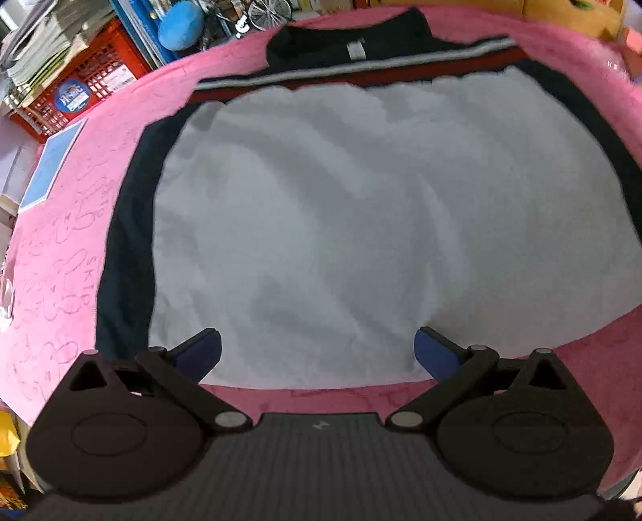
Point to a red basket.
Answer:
(80, 84)

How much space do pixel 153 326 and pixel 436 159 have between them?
0.736ft

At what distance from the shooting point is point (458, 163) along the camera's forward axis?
6.86 inches

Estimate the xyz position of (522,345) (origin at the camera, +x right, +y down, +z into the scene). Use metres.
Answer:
(0.126, 0.053, 0.151)

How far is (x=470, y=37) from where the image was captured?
0.262 metres

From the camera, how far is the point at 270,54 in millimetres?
255

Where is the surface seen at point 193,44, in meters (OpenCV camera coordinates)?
(-0.183, -0.312, 0.324)

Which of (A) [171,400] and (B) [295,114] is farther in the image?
(B) [295,114]

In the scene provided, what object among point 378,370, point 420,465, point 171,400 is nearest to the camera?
point 420,465

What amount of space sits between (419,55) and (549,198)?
6.79 inches

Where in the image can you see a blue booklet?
[50, 164]

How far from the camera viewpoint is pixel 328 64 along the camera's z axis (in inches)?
9.20

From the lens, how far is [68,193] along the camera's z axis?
0.311 meters

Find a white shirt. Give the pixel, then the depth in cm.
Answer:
(341,225), 17.6 cm

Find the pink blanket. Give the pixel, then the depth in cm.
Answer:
[68,257], 26.5 cm

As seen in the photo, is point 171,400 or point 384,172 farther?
point 384,172

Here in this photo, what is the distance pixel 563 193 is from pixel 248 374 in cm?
24.5

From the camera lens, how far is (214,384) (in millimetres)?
175

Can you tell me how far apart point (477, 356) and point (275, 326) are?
0.119 meters

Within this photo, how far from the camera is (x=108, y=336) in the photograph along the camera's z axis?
0.186m

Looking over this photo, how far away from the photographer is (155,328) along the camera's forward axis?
18.6cm
